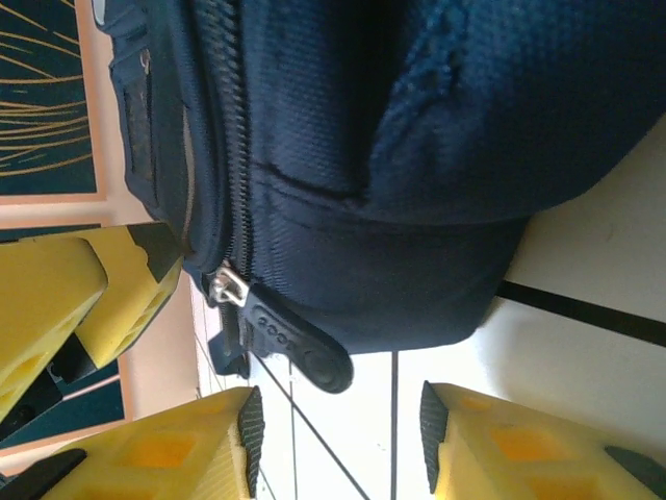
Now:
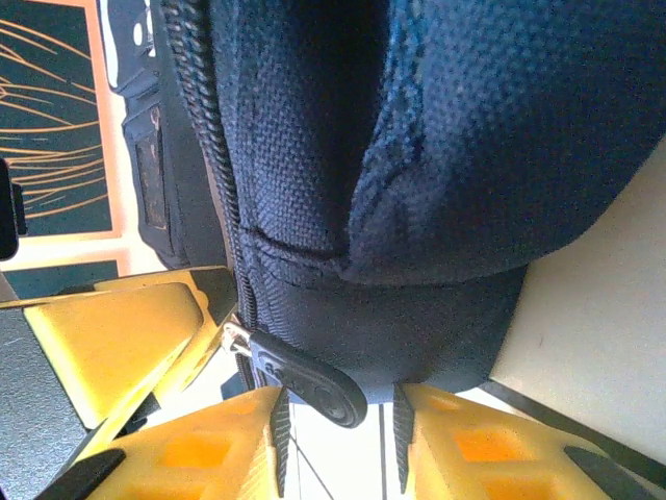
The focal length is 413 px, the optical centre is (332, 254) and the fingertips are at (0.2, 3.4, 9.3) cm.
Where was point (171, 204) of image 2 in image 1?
[157, 153]
